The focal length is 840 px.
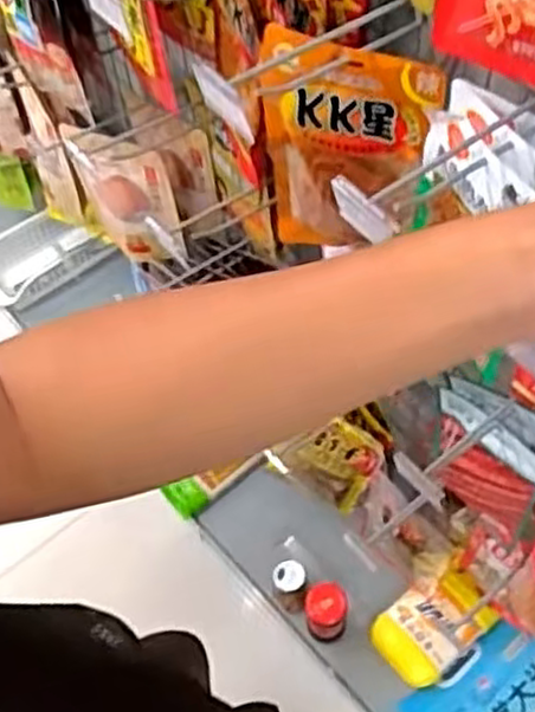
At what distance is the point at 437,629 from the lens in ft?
4.476

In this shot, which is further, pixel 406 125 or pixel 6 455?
pixel 406 125

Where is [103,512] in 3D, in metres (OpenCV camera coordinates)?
(-0.291, 0.293, 1.601)

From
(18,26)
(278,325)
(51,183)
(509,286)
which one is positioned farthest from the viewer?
(51,183)

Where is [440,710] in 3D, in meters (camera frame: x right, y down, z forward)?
(0.283, 0.577, 1.305)

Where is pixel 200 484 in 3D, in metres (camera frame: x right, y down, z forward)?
(-0.114, 0.239, 1.570)

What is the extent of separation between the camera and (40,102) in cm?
130.5

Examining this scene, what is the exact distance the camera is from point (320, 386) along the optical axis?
33.9cm

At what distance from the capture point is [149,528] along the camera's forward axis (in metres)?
1.582

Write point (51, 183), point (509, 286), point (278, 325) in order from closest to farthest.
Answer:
point (509, 286)
point (278, 325)
point (51, 183)

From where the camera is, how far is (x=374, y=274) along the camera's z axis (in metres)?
0.316

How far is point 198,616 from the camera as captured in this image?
4.929ft

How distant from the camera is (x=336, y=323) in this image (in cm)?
32.7

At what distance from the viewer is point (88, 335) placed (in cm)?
36.3

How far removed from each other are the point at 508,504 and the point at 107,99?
804 millimetres

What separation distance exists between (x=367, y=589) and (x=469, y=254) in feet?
3.917

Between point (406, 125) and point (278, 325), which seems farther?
point (406, 125)

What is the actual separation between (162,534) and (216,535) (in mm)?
99

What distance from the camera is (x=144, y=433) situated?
360 millimetres

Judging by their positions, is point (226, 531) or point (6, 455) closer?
point (6, 455)

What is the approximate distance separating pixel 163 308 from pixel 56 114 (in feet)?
3.375

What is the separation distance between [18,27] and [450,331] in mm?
984

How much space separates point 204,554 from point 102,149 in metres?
0.741
